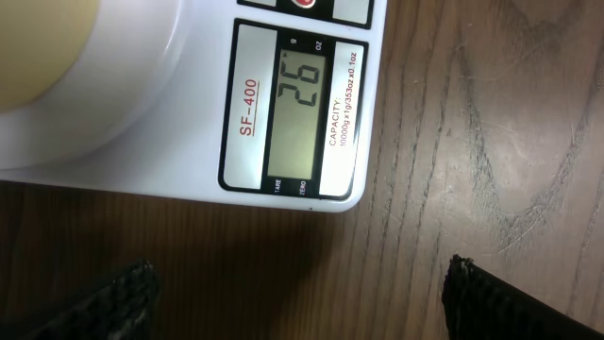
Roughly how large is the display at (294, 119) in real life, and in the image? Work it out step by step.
Actual size ≈ 5.2 cm
Edges: (288, 177), (303, 53)
Apparent size = √((303 − 288)² + (177 − 53)²) = 125 px
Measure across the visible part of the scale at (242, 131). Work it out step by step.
Actual size ≈ 11.8 cm
Edges: (56, 83), (373, 107)
Apparent size = √((373 − 56)² + (107 − 83)²) = 318 px
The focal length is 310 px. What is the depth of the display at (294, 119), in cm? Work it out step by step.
Depth = focal length × actual size ÷ apparent size = 310 × 5.2 ÷ 125 = 12.9 cm
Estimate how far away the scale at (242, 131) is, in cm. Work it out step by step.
Depth = focal length × actual size ÷ apparent size = 310 × 11.8 ÷ 318 = 11.5 cm
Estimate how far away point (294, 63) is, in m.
0.126
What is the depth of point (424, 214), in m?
0.152
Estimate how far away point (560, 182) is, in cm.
15.5
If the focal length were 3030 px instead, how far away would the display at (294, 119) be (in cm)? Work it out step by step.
Depth = focal length × actual size ÷ apparent size = 3030 × 5.2 ÷ 125 = 126.0 cm
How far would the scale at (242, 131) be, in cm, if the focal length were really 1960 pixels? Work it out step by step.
Depth = focal length × actual size ÷ apparent size = 1960 × 11.8 ÷ 318 = 72.7 cm
